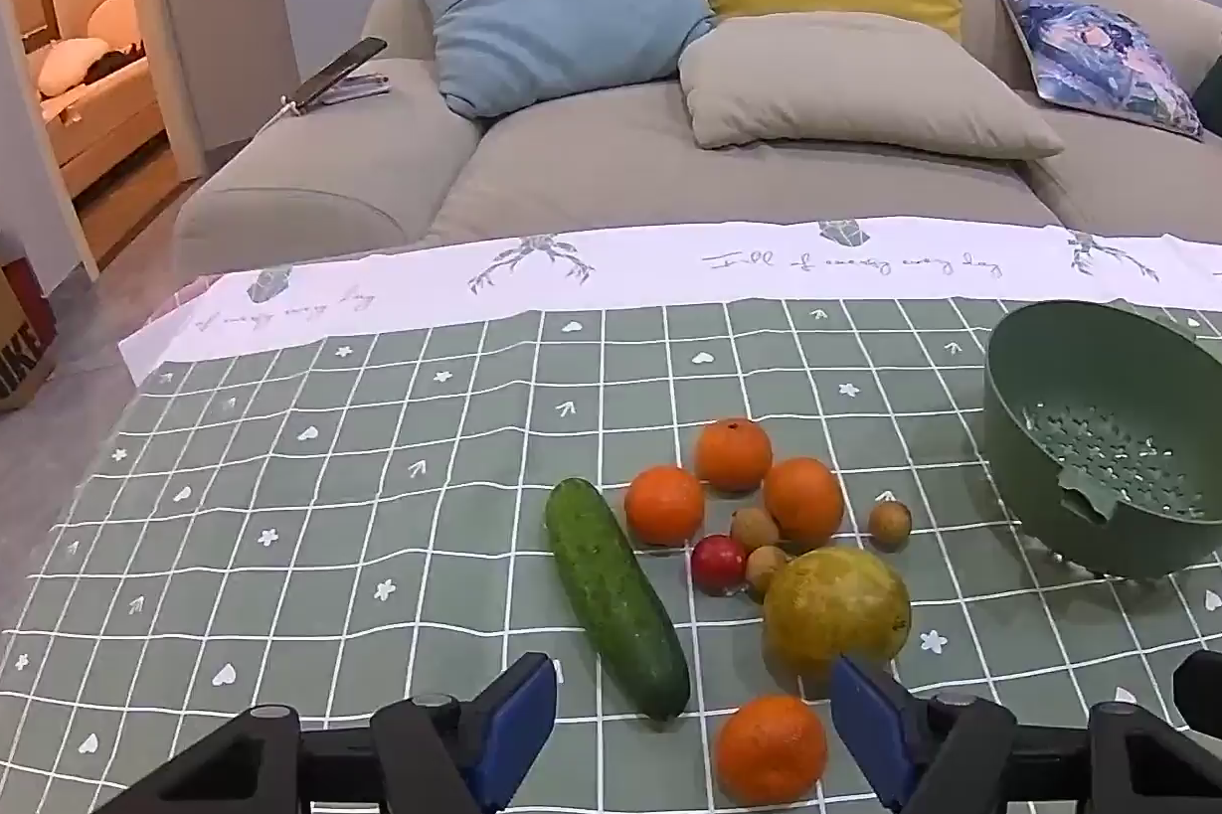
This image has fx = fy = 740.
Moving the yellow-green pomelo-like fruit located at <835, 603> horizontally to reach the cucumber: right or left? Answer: left
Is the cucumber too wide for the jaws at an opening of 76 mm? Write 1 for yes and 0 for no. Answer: 0
